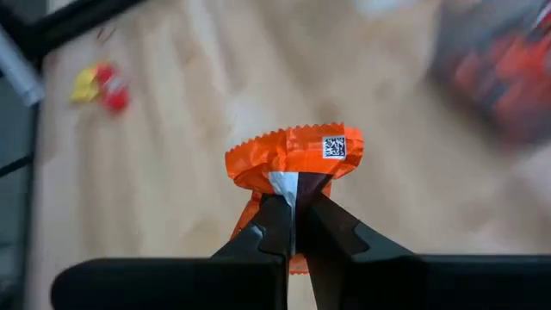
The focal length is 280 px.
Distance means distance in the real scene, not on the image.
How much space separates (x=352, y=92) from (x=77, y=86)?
395 millimetres

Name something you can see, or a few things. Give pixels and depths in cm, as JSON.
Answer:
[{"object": "orange candy", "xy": [294, 159], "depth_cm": 9.2}]

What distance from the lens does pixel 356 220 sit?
76 mm

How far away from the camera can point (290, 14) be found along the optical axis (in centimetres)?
37.9

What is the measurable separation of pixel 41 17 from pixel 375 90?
23.56 inches

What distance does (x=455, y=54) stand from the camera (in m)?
0.29

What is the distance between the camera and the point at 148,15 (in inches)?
18.35

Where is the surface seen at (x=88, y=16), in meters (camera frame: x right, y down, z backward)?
(-0.325, -0.238, -0.487)

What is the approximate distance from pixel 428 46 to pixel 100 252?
1.398 ft

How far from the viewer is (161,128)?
0.36 meters

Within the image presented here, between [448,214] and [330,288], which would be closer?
[330,288]

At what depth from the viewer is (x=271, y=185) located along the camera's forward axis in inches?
3.79

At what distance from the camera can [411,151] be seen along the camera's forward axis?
264 mm

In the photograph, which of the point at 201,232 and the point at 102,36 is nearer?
the point at 201,232

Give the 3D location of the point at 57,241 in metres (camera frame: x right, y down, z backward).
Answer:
(-0.256, 0.105, -0.329)

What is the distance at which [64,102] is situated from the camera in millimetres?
432

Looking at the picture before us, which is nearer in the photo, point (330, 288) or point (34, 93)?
point (330, 288)

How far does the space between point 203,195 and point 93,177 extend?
0.16 m
